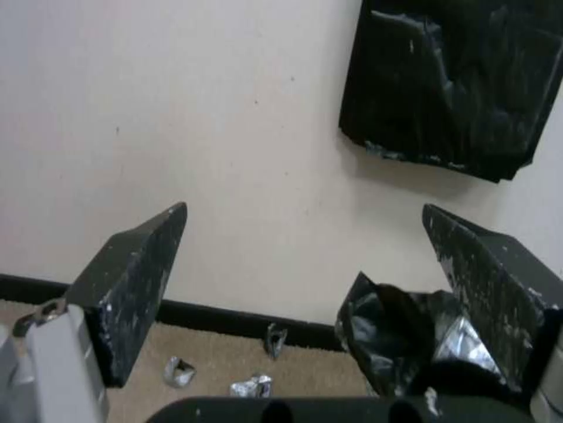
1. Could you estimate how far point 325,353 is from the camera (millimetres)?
I'd say 710 mm.
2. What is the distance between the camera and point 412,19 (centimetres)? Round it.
Maybe 44 cm.
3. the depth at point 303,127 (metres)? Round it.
Depth: 0.54 m.
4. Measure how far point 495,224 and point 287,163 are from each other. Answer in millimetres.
451 mm
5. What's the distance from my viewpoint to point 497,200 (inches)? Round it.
Point 497,200 sits about 23 in away.
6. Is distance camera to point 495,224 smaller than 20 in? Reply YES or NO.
NO
